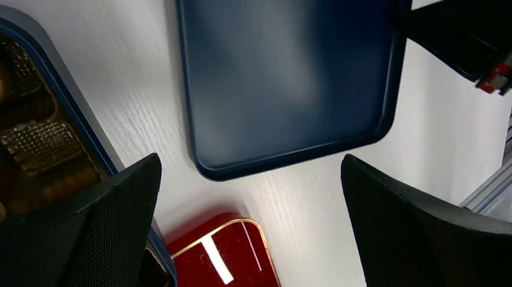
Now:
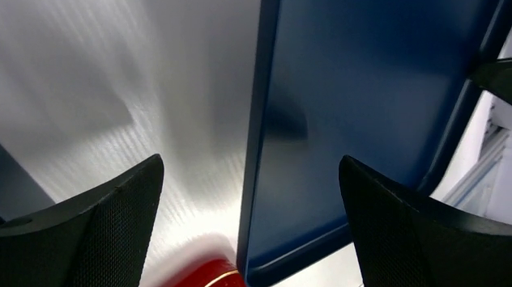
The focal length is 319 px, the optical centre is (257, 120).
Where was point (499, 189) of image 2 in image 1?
out of view
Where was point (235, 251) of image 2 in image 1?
[248, 207]
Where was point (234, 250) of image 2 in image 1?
[248, 206]
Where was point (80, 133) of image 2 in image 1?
[125, 69]
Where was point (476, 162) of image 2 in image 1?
[501, 166]
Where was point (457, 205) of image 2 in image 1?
[481, 210]
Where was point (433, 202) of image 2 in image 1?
on the gripper
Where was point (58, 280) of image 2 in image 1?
on the gripper
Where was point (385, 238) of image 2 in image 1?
on the gripper
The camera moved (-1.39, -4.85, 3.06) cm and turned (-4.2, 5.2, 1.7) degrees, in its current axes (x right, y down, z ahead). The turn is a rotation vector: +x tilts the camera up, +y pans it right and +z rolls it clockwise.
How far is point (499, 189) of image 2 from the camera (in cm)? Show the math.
In image 1: out of view, so can't triangulate
Depth ~ 69.0 cm
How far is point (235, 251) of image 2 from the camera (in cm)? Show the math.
In image 1: (248, 207)
Lens distortion: small
Corrected for the turn = (248, 207) rotated by (4.2, -5.2, -1.7) degrees = (221, 183)
Disparity in y = 183 - 251 = -68 px
Pixels from centre = 183 - 120 = 63 px
Depth = (focal length * move down - pixels from centre * move ahead) / disparity = (319 * (-4.85) - 63 * 3.06) / (-68) = (-1547.15 - 192.78) / (-68) = -1739.93 / (-68) = 25.6 cm
